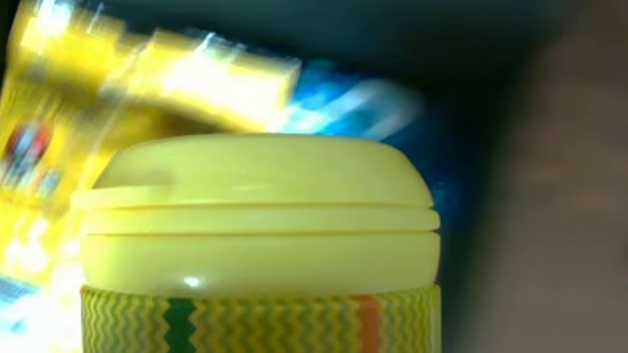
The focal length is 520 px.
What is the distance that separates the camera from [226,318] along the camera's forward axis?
59mm

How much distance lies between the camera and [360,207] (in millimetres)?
68

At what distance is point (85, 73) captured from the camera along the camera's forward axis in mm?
200

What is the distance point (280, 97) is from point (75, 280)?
0.329 feet

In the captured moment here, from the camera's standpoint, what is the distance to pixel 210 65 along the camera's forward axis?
0.655 ft

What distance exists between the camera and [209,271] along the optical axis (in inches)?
2.42

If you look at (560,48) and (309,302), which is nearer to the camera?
(309,302)

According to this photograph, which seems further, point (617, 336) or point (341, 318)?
point (617, 336)

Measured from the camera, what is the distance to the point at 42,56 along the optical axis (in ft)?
0.652

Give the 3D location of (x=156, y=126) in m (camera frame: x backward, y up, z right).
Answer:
(-0.189, 0.019, -0.059)

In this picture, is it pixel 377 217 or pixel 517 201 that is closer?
pixel 377 217

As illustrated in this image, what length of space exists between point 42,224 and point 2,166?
1.11 inches

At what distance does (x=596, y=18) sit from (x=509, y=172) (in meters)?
0.073

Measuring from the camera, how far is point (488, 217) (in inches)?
9.47

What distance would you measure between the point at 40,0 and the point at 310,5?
0.367 feet

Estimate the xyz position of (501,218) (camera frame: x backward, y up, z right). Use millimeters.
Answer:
(-240, -19, 83)

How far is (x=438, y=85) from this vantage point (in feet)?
0.688

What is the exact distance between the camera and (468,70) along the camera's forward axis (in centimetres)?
21.1

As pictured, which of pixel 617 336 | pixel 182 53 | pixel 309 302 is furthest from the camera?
pixel 617 336

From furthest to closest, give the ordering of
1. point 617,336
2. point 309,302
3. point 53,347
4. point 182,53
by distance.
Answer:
point 617,336, point 182,53, point 53,347, point 309,302

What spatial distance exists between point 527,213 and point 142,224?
0.210 m

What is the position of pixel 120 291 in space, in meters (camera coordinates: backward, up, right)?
(-0.065, -0.015, -0.026)

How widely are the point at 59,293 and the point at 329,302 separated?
14.1 centimetres
